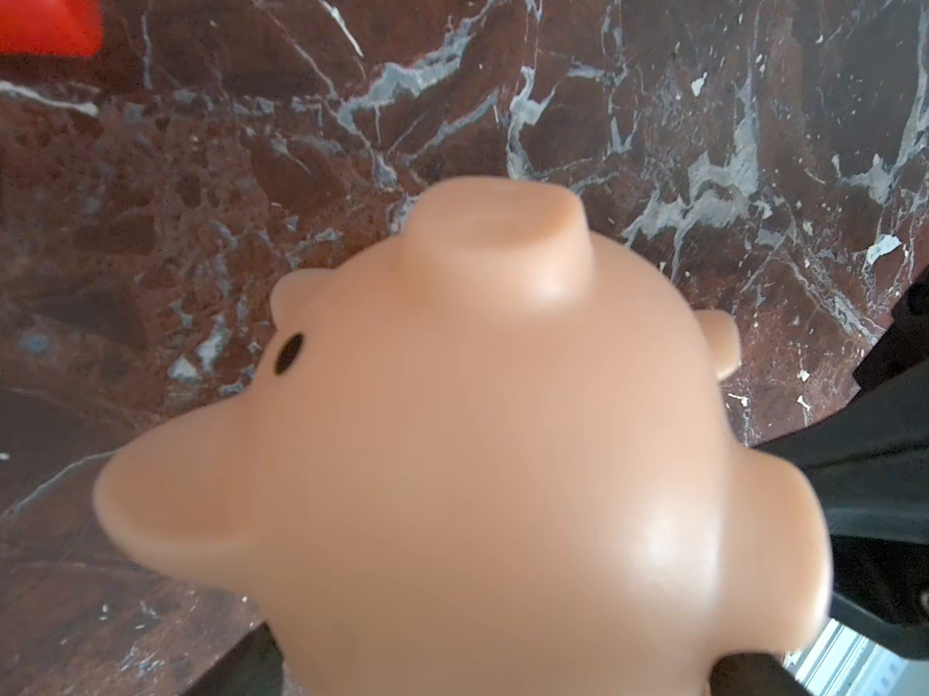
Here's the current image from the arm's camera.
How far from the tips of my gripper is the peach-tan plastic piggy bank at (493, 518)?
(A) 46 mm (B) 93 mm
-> (A) 46 mm
